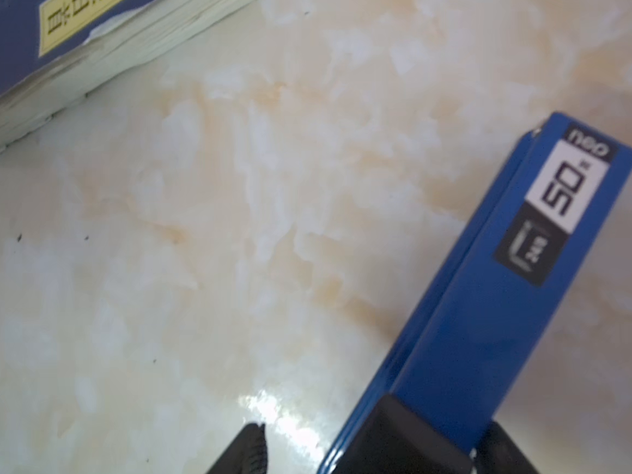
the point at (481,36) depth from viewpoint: 13 cm
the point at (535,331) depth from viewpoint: 8 cm
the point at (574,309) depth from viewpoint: 11 cm
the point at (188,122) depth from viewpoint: 18 cm
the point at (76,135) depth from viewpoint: 21 cm
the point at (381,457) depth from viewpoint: 8 cm
